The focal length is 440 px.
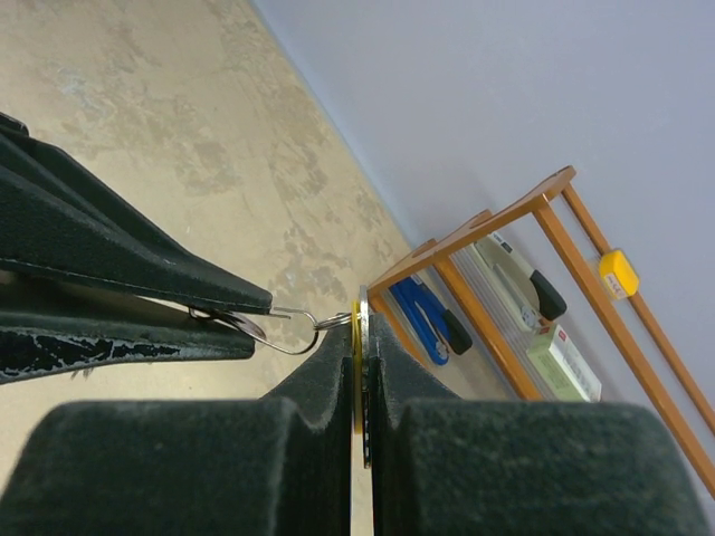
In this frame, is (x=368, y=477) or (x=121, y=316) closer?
(x=121, y=316)

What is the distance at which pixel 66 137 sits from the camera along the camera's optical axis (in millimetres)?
464

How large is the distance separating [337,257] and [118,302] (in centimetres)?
53.9

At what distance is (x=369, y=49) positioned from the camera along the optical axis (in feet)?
2.24

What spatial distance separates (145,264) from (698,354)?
71.2 centimetres

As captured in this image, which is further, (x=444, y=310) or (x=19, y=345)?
(x=444, y=310)

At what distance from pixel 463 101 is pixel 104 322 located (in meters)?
0.63

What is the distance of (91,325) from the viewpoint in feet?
0.30

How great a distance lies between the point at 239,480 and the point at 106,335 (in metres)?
0.08

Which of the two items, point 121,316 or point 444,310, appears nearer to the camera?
point 121,316

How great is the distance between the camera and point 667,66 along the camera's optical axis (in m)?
0.49

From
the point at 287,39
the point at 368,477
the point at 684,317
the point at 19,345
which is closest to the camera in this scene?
the point at 19,345

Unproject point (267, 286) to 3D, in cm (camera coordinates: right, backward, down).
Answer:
(-12.2, -55.0, 1.6)

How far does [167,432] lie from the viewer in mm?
33

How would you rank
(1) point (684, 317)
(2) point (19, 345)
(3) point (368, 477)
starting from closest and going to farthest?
(2) point (19, 345), (3) point (368, 477), (1) point (684, 317)

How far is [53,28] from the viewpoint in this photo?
499 mm

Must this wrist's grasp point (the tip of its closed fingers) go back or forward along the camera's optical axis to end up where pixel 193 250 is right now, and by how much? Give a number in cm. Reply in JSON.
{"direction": "forward", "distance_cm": 35.6}

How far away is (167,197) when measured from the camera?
1.675ft

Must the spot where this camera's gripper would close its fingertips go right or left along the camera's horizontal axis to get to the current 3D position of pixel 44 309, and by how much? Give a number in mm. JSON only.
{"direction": "left", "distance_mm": 63}

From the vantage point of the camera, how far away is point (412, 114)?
68.5cm

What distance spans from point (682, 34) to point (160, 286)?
598 millimetres

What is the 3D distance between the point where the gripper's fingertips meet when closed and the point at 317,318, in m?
0.44

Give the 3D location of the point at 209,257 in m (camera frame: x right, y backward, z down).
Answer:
(-0.182, -0.514, -0.019)

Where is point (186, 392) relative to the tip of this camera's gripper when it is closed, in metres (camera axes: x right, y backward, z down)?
(-0.182, -0.296, 0.105)

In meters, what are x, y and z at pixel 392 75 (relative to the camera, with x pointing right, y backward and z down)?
(0.043, -0.677, -0.308)

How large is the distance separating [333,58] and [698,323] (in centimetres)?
66.6

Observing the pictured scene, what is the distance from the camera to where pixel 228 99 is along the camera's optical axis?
2.036 feet
